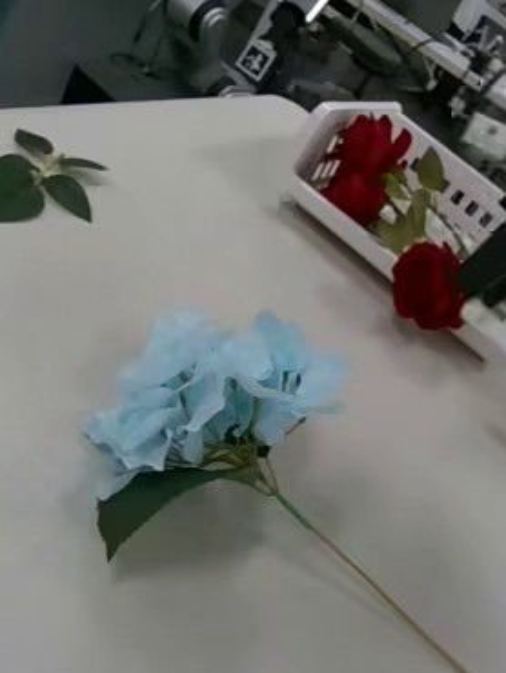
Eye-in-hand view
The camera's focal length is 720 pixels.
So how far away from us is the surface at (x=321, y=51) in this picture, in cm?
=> Estimated at 444.6 cm.
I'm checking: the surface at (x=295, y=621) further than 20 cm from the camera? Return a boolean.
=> True
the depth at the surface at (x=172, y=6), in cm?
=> 209.4 cm.
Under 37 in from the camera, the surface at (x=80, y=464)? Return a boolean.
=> True
